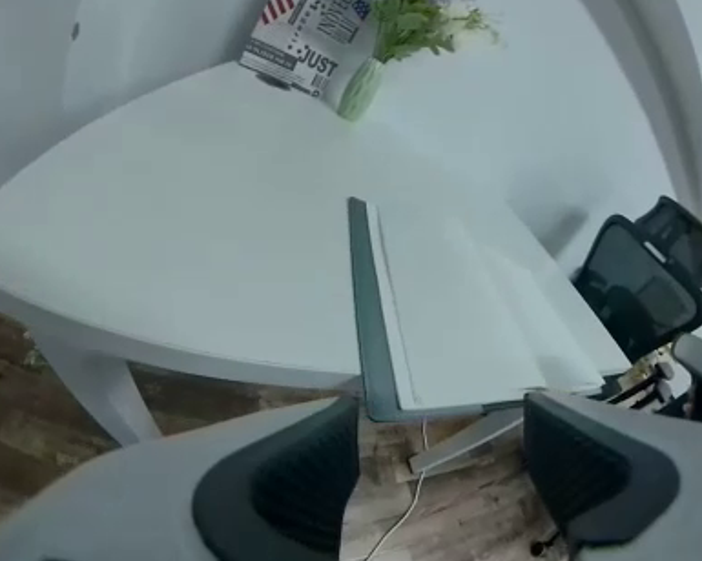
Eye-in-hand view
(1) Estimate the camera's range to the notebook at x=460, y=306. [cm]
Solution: 21 cm
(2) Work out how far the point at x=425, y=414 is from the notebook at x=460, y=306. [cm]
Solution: 10 cm
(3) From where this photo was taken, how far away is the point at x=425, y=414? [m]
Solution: 0.14 m
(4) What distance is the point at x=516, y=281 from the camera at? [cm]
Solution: 31 cm
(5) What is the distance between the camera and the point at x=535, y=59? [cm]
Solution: 44 cm
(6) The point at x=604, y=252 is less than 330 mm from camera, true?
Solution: No
